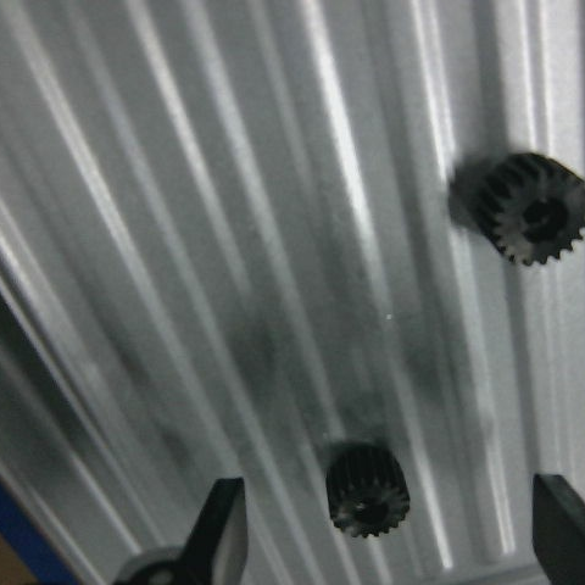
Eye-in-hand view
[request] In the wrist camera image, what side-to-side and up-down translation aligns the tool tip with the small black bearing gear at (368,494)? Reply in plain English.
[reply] The horizontal and vertical correction to target the small black bearing gear at (368,494) is 6 mm left and 9 mm up.
